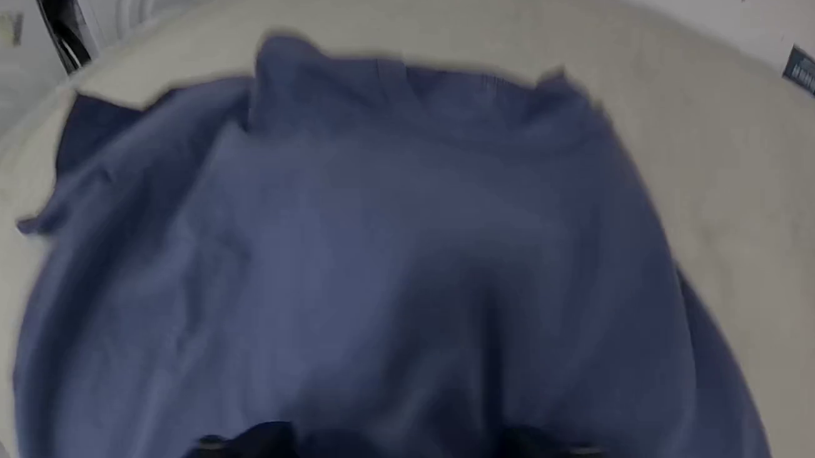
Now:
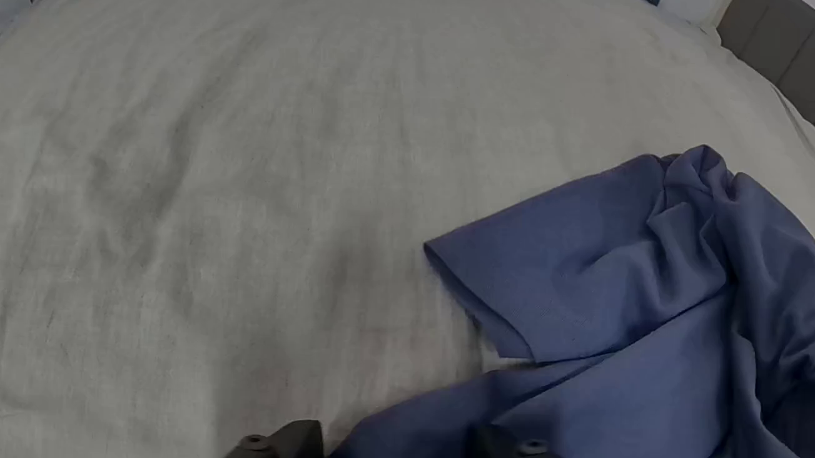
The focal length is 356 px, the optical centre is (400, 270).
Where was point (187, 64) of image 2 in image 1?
[631, 100]
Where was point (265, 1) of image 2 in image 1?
[628, 55]
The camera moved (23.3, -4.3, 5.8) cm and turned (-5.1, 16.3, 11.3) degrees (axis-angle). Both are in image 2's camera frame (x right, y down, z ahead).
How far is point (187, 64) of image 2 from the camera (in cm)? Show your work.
Same point in image 1: (631, 100)
Lens distortion: too large to triangulate
Depth ≈ 19.2 cm
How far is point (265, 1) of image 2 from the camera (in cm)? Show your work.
Same point in image 1: (628, 55)
Lens distortion: too large to triangulate
Depth ≈ 25.5 cm
